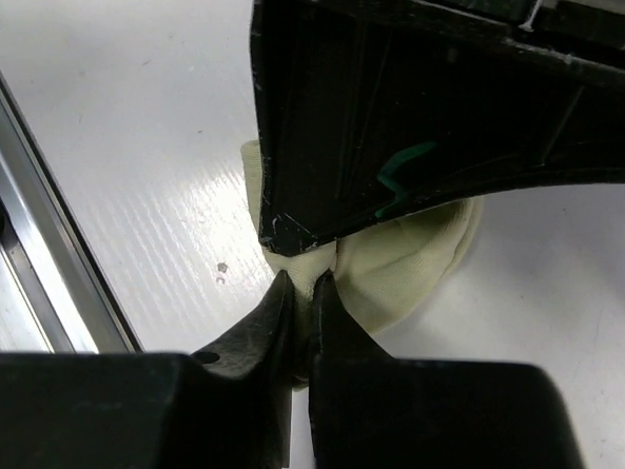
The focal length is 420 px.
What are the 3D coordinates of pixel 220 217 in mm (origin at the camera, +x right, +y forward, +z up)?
(-36, 165, 7)

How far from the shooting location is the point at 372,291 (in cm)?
14.5

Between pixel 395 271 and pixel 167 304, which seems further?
pixel 167 304

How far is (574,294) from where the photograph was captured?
5.70 inches

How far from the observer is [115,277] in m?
0.17

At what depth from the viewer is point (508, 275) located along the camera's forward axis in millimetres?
148

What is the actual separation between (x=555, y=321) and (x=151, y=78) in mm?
183

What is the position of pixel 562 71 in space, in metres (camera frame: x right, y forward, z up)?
(0.040, 0.065, 0.026)

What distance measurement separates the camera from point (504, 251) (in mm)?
149

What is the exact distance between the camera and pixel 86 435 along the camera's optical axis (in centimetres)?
3.1

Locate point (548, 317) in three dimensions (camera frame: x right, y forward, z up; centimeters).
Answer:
(8.5, 14.6, -3.0)

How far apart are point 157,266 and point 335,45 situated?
0.12 meters

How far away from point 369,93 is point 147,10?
13.3 centimetres

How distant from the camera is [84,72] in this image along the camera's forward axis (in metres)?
0.17

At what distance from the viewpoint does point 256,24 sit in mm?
84

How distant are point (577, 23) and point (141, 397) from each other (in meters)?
0.08

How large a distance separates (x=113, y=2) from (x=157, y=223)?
97mm

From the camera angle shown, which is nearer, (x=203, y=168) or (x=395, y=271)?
(x=395, y=271)

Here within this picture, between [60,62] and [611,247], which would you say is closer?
[611,247]

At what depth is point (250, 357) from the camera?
7.5cm

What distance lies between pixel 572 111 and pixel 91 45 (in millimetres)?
184
